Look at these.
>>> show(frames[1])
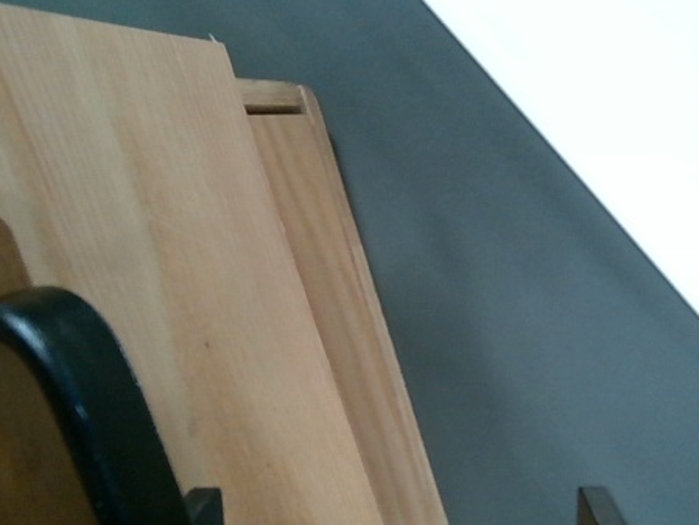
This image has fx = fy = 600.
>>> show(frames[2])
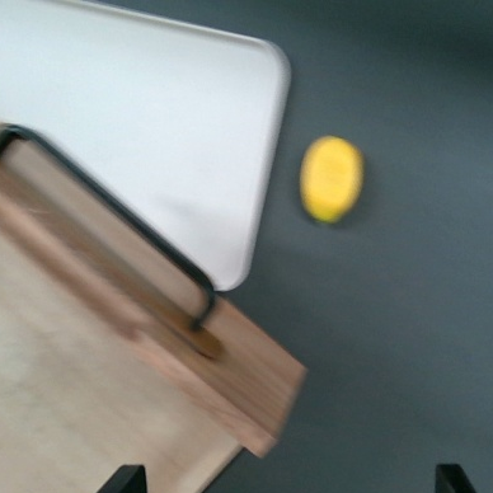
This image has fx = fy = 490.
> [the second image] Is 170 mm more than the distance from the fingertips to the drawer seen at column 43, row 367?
no
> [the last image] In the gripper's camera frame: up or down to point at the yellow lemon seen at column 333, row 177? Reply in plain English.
To point right at the yellow lemon seen at column 333, row 177, the image-frame shift for the gripper is up.
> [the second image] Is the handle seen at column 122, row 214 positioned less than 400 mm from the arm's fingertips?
yes
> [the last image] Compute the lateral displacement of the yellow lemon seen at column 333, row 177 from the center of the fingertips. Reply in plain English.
The left/right gap between the gripper fingers and the yellow lemon seen at column 333, row 177 measures 24 mm right.
